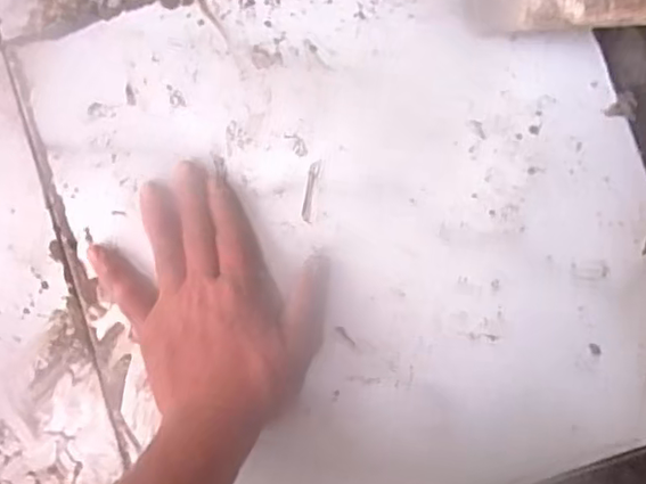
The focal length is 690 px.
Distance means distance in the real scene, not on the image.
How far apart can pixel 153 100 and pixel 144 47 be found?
0.040 m

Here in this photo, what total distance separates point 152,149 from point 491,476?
0.322 meters

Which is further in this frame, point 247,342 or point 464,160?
point 464,160

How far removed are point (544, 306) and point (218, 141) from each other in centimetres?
25.1

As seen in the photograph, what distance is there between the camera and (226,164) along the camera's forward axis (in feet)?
1.570

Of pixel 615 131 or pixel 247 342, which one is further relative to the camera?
pixel 615 131

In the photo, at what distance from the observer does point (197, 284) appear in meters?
0.446

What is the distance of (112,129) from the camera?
0.487 m

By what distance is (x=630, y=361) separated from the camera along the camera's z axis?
0.469 metres

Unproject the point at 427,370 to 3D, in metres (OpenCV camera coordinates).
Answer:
(0.072, 0.088, 0.470)

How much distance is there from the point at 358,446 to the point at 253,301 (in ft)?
0.409

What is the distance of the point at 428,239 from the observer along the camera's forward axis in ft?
1.556

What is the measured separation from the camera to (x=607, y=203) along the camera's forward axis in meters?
0.478

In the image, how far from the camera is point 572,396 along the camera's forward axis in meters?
0.467

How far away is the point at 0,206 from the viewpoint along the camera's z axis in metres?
0.480

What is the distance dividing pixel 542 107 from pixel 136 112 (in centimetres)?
28.6

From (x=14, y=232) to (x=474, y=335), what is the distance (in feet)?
1.065

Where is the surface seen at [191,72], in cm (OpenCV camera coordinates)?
(-9.2, -12.0, 48.8)

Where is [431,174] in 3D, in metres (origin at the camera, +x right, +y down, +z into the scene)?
(0.075, -0.047, 0.478)

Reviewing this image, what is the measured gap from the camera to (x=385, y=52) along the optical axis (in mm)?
488
